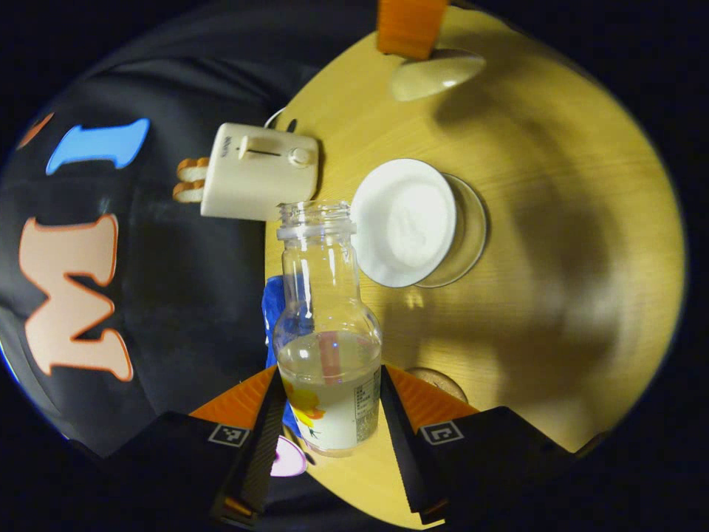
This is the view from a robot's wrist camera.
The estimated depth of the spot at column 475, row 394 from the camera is 13.8 centimetres.
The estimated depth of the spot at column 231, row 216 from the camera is 36.2 centimetres.
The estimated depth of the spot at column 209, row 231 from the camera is 41.2 centimetres.
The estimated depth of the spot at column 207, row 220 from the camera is 40.7 centimetres.
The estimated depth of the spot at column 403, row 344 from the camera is 19.6 centimetres.
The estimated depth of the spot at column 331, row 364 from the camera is 9.3 centimetres.
